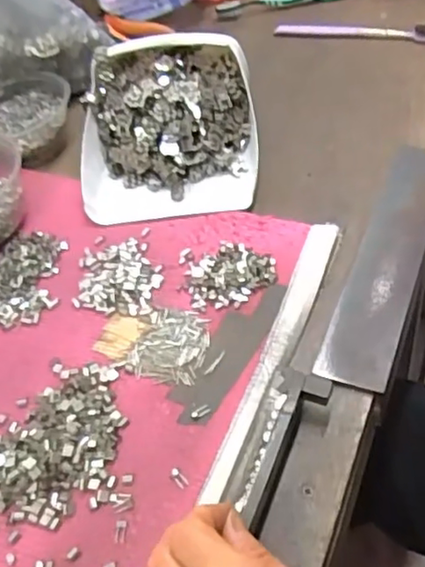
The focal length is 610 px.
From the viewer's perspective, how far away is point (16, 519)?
374 millimetres

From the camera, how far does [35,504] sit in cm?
37.7

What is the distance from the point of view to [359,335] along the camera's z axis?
1.374ft

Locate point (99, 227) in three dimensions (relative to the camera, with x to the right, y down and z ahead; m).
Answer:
(-0.094, -0.048, 0.520)

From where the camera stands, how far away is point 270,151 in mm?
551

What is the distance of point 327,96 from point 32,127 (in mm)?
290

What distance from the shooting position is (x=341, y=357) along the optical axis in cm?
40.7

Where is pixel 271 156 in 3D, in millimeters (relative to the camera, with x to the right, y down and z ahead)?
(54, -116, 546)

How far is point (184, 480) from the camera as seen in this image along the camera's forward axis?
37.1 centimetres

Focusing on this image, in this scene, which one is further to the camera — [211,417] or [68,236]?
[68,236]

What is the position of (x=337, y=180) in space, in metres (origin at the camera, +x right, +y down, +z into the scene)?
(0.110, -0.090, 0.523)

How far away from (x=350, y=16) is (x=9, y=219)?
45.4 cm

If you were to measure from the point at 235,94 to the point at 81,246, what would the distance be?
196 millimetres

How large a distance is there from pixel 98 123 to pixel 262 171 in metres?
0.161

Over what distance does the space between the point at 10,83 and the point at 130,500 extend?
0.449 metres

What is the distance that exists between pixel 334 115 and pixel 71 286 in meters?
0.296

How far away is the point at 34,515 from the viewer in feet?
1.226

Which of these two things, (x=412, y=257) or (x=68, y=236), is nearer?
(x=412, y=257)

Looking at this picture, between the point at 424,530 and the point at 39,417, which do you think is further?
the point at 424,530

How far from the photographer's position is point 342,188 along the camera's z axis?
0.514 m

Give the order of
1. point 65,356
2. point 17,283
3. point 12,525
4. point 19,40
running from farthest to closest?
point 19,40, point 17,283, point 65,356, point 12,525

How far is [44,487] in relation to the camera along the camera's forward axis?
37.9 centimetres

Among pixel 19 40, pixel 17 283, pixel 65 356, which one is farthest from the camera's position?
pixel 19 40
